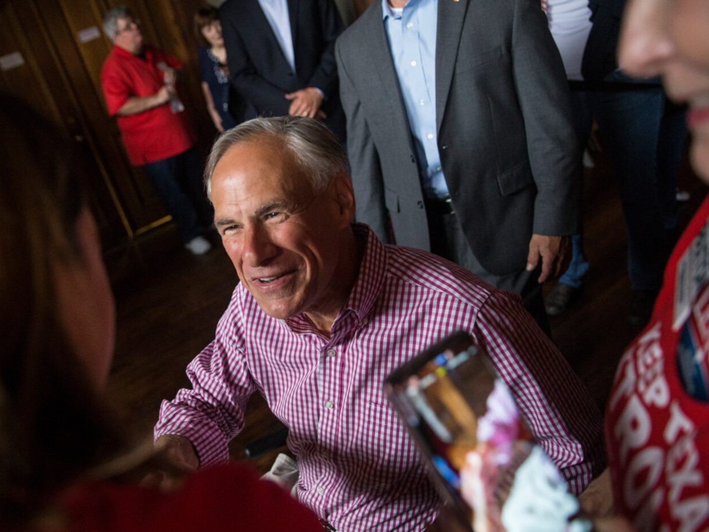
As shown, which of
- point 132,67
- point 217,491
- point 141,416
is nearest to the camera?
point 217,491

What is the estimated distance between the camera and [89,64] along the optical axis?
4.57 metres

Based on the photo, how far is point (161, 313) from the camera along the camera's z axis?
3681 mm

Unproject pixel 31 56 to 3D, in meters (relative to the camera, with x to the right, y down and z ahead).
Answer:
(-2.47, -1.60, 4.38)

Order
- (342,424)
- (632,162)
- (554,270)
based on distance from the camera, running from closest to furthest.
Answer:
1. (342,424)
2. (554,270)
3. (632,162)

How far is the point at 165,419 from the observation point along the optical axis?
1.27 m

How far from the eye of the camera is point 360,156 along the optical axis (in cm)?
188

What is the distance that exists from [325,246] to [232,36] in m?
2.23

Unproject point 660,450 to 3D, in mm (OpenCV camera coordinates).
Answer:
(279, 169, 533)

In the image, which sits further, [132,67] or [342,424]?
[132,67]

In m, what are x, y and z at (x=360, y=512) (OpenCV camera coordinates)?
(0.01, 0.50, 1.18)

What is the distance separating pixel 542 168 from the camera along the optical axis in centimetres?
159

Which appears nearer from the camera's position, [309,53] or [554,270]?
[554,270]

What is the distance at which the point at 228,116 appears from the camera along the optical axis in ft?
12.4

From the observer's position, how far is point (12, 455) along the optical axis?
46 cm

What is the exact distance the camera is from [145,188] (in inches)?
198

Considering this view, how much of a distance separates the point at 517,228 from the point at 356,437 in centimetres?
88

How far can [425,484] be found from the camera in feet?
3.81

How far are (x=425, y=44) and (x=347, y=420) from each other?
1.06m

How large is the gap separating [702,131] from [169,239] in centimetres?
482

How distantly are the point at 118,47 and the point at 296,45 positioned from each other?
5.30 feet

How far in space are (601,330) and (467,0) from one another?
4.97 feet

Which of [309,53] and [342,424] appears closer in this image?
[342,424]
